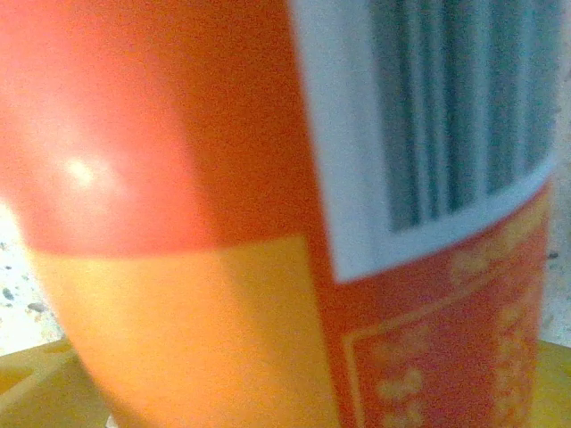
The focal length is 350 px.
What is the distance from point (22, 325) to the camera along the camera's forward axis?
0.291ft

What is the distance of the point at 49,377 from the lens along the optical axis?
0.221 feet

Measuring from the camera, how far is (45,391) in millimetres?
66

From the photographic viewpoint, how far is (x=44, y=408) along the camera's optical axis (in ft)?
0.214

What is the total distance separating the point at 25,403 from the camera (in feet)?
0.201

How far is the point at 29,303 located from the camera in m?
0.087

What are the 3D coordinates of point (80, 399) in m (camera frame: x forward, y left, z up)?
(0.075, 0.045, -0.040)

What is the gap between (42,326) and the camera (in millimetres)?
89

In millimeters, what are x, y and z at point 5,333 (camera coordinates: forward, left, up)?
(89, 73, -30)

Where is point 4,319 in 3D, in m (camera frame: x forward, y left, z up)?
(0.088, 0.072, -0.026)

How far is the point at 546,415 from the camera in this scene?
6.5 centimetres

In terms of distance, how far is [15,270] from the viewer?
0.277 feet
